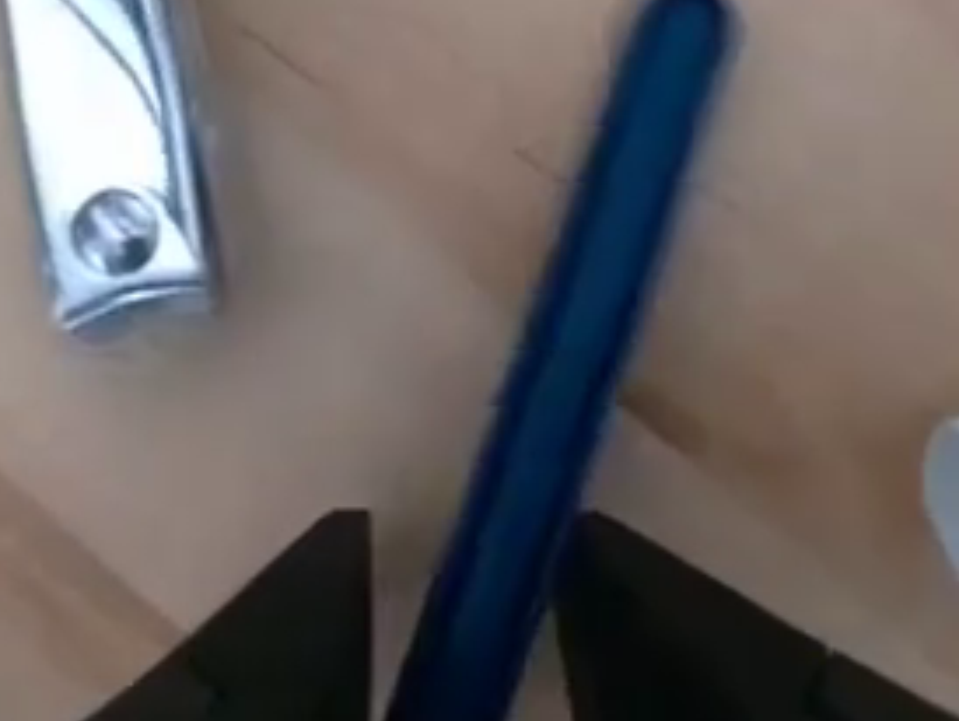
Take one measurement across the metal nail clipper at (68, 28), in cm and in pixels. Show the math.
Actual size ≈ 1.5 cm
Edges: (10, 38), (165, 12)
Size in pixels = √((165 − 10)² + (38 − 12)²) = 157 px
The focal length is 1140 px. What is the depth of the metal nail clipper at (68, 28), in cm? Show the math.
Distance from the camera = focal length × actual size ÷ size in pixels = 1140 × 1.5 ÷ 157 = 10.9 cm
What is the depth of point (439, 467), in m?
0.110
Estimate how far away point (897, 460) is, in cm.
10.5
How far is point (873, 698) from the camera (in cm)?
6.8
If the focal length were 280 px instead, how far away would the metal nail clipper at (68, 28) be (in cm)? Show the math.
Distance from the camera = focal length × actual size ÷ size in pixels = 280 × 1.5 ÷ 157 = 2.7 cm
